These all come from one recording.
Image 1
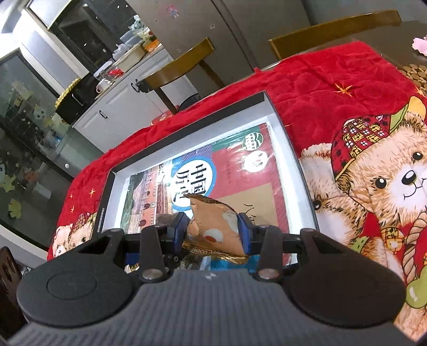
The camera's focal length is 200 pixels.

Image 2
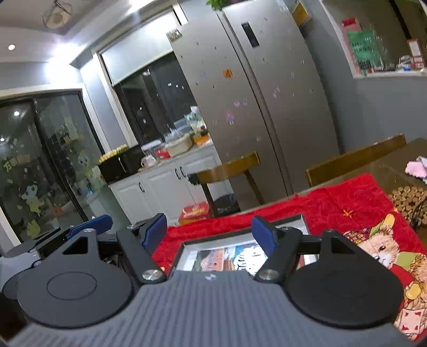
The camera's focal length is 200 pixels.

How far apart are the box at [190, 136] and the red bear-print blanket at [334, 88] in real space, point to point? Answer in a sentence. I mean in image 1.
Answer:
The real-world distance between the box at [190, 136] and the red bear-print blanket at [334, 88] is approximately 0.234 m.
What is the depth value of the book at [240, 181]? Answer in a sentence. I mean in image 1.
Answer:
The distance between the lens and the book at [240, 181] is 0.232 m.
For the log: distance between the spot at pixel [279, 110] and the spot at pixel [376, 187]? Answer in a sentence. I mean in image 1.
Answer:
The segment joining the spot at pixel [279, 110] and the spot at pixel [376, 187] has a length of 0.173 m.
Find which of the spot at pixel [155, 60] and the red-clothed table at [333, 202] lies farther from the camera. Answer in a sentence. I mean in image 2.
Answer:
Between the spot at pixel [155, 60] and the red-clothed table at [333, 202], the more distant from the lens is the spot at pixel [155, 60].
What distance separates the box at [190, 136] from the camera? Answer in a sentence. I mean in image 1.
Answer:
In camera coordinates, the box at [190, 136] has a depth of 0.306 m.
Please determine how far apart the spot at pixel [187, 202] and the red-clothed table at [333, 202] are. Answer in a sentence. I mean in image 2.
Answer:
Taking depth into account, the spot at pixel [187, 202] and the red-clothed table at [333, 202] are 1.719 m apart.
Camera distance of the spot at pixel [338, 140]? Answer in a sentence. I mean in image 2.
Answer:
The distance between the lens and the spot at pixel [338, 140] is 1.370 m.
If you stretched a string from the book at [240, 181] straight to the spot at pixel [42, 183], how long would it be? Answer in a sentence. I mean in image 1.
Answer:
The distance of the book at [240, 181] from the spot at pixel [42, 183] is about 2.001 m.
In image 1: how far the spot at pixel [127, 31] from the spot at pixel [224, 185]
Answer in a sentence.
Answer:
The vector from the spot at pixel [127, 31] to the spot at pixel [224, 185] has a length of 2.047 m.
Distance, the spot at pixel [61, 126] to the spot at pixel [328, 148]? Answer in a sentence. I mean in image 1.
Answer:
The distance of the spot at pixel [61, 126] from the spot at pixel [328, 148] is about 2.490 m.
